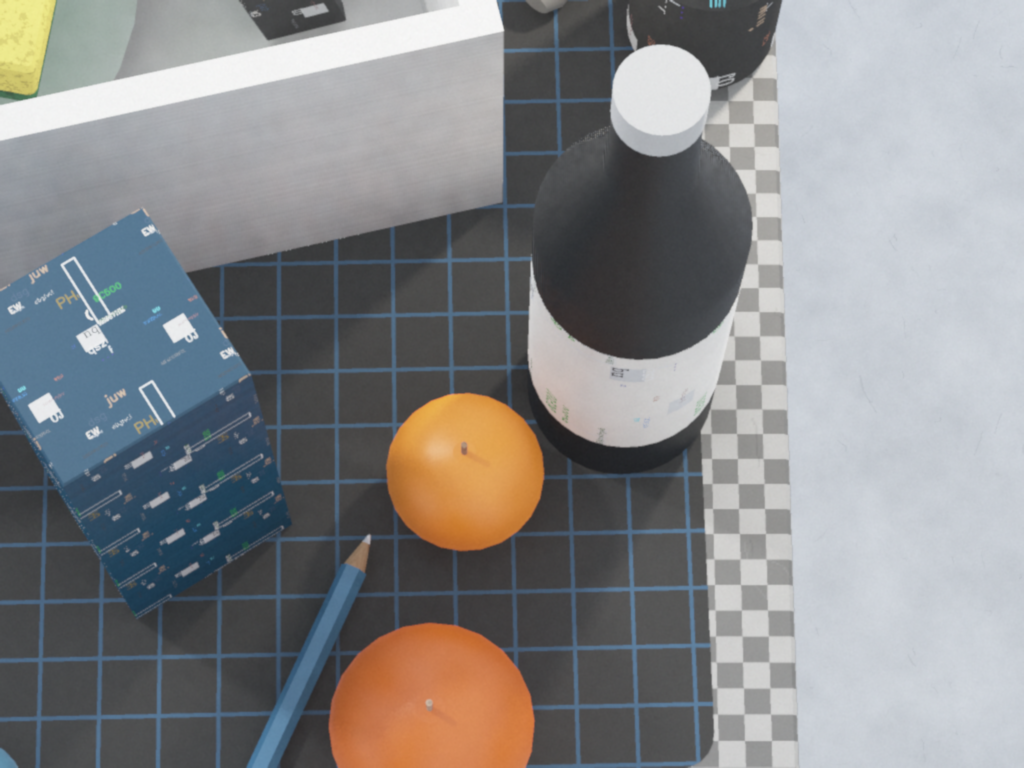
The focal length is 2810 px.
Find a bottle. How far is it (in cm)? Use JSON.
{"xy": [636, 273], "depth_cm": 93.7}
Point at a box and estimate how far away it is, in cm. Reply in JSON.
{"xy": [139, 412], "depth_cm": 93.3}
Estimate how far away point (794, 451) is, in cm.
192.1
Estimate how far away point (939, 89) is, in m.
2.002
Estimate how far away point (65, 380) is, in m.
0.936
